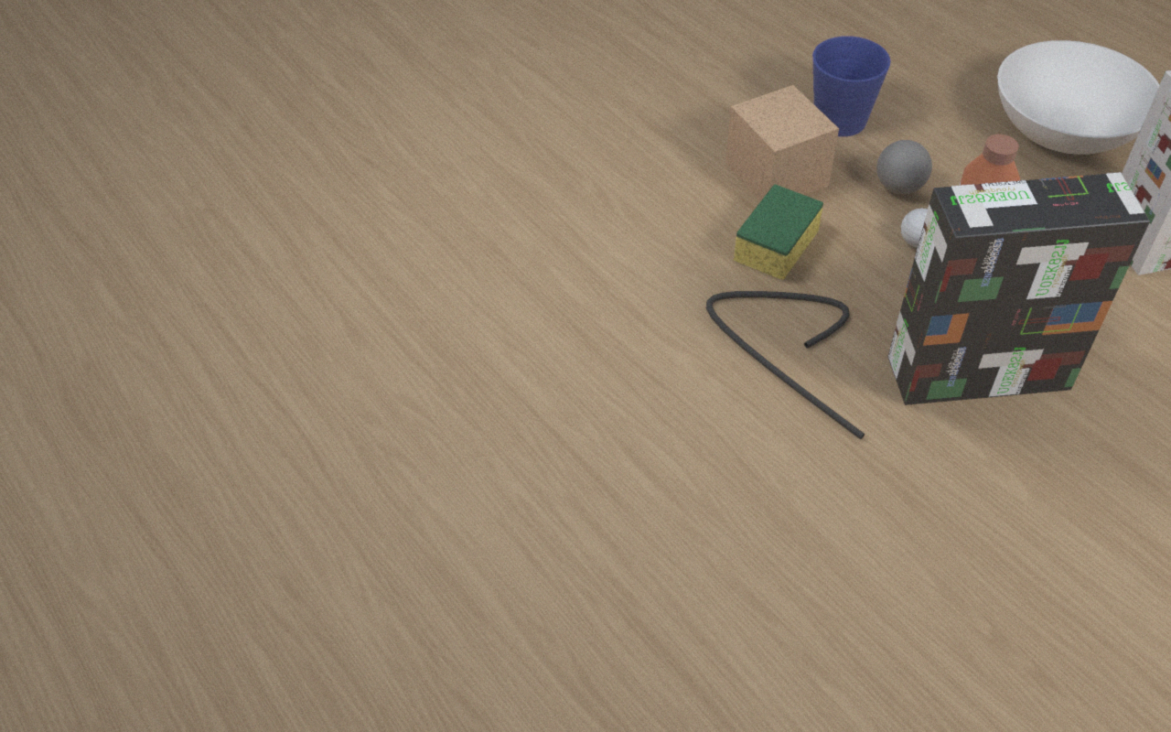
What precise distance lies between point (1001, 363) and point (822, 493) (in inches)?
7.87

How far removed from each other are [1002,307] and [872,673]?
322 mm

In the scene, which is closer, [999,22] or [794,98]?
[794,98]

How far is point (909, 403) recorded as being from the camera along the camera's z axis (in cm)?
107.6

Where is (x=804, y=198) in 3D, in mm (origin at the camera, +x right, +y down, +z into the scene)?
(223, -171, 1203)

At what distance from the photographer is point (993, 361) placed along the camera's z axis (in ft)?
3.416

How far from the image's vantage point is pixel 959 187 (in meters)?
0.954

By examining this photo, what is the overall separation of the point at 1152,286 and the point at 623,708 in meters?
0.688

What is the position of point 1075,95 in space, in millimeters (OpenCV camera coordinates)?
(561, -309, 1352)

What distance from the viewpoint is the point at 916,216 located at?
1.185 m

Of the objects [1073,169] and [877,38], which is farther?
[877,38]

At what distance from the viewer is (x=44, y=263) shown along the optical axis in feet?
3.994

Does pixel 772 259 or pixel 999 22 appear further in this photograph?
pixel 999 22

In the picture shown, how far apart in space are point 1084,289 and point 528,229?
546mm

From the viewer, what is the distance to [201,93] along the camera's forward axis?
1.399 metres

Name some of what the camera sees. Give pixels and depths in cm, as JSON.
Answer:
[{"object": "sponge", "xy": [778, 231], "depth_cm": 117.1}, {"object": "bowl", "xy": [1075, 95], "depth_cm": 135.2}]

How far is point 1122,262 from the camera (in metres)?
0.958

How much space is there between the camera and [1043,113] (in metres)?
1.342
